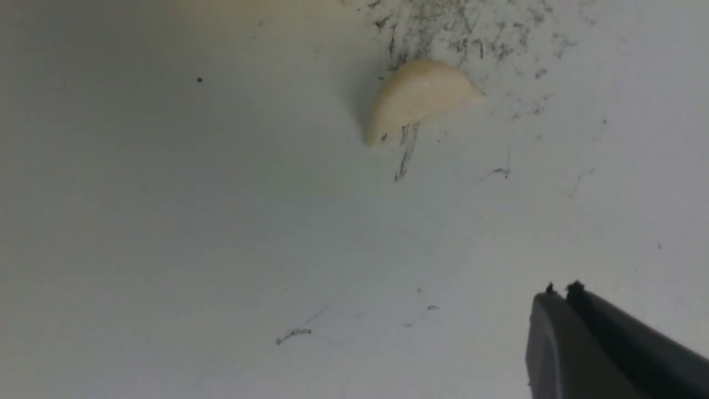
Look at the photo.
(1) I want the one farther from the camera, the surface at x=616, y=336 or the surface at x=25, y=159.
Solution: The surface at x=25, y=159.
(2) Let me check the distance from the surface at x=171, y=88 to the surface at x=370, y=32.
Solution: 4.3 inches.
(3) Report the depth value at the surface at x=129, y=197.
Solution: 10.1 inches.
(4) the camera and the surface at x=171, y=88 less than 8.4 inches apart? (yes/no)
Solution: No.
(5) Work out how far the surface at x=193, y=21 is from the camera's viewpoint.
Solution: 10.9 inches.
